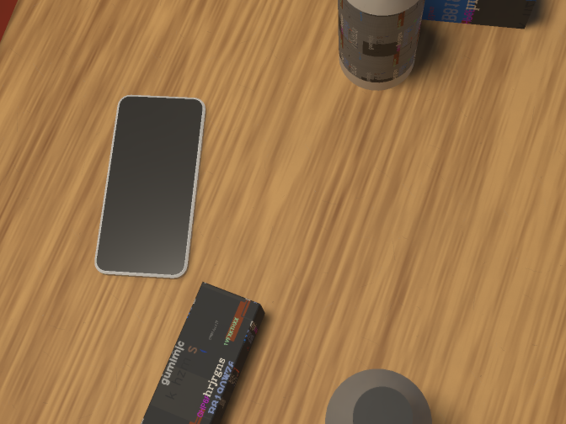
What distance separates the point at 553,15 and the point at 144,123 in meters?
0.349

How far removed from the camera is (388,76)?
0.653 m

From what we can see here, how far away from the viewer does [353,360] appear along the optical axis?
614 millimetres

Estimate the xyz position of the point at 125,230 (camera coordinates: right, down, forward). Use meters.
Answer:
(-0.122, 0.014, 0.648)

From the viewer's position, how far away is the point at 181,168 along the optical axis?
0.659 m

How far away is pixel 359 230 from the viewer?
0.643 metres

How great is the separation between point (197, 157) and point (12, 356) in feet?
0.679

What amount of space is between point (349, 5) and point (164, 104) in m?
0.185

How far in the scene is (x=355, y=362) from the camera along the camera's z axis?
613 millimetres

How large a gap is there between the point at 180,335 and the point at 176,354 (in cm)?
1.4

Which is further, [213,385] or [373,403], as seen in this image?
[213,385]

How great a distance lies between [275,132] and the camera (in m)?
0.672

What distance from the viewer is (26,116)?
692 mm

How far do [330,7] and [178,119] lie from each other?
0.161 meters

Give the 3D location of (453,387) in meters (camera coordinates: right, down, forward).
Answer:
(0.124, 0.128, 0.603)

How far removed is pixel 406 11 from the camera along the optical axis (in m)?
0.565

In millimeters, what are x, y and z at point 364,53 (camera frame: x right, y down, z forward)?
(61, -119, 620)

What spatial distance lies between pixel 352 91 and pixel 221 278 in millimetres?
186

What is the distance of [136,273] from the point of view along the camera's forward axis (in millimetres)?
637
